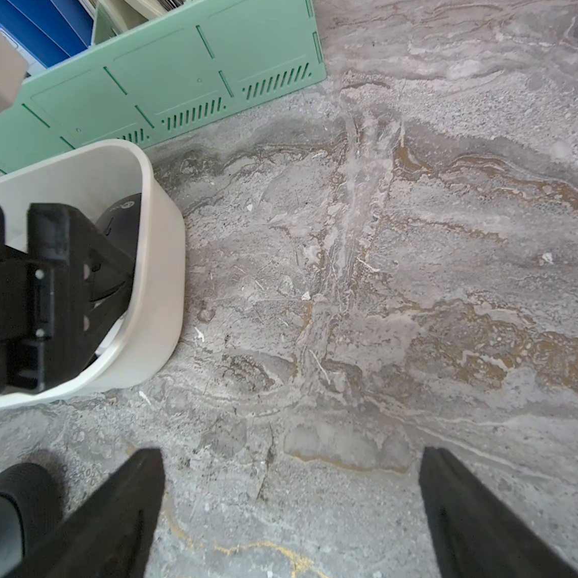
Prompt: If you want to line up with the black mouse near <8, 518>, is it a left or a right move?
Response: Left

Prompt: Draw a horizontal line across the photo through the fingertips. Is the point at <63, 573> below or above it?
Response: Below

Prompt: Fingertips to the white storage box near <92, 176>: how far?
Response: 26.2 cm

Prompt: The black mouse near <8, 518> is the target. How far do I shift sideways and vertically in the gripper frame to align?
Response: 17.3 cm left; 12.8 cm down

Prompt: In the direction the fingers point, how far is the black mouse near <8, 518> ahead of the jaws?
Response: 5.7 cm

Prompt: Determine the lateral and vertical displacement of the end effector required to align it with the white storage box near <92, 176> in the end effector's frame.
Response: 16.0 cm left; 3.1 cm up

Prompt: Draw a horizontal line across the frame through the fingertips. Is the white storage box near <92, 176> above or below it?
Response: Above

